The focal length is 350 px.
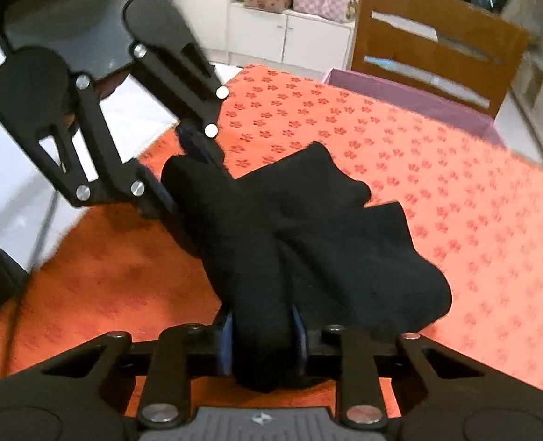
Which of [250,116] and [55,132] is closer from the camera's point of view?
[55,132]

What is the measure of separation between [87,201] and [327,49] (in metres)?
2.260

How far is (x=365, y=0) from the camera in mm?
696

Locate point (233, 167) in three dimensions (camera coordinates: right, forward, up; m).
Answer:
(-0.032, 0.291, 0.045)

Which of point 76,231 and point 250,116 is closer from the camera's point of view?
point 76,231

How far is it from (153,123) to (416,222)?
1766 mm

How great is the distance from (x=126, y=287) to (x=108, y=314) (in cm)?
2.1

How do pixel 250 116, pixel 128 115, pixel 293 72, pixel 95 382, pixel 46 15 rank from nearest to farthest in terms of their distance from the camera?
pixel 95 382, pixel 46 15, pixel 250 116, pixel 128 115, pixel 293 72

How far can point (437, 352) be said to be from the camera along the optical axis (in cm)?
7.8

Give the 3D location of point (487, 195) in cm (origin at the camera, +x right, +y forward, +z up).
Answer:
(22.5, 31.3, 2.8)

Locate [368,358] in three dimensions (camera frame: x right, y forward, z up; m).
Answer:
(0.024, 0.078, -0.033)

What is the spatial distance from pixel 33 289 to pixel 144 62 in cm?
16.3

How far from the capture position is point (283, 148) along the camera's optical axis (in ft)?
1.030

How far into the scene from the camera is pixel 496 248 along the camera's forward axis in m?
0.266

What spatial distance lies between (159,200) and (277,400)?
0.127m

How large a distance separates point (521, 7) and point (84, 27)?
5.048m

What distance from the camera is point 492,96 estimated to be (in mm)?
720

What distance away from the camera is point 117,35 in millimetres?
179

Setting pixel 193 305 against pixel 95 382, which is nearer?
pixel 95 382

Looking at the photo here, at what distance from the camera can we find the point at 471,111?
710mm

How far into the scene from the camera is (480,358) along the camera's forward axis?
199 mm

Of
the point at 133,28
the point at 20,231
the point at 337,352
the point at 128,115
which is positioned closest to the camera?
the point at 337,352

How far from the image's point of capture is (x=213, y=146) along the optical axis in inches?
8.83
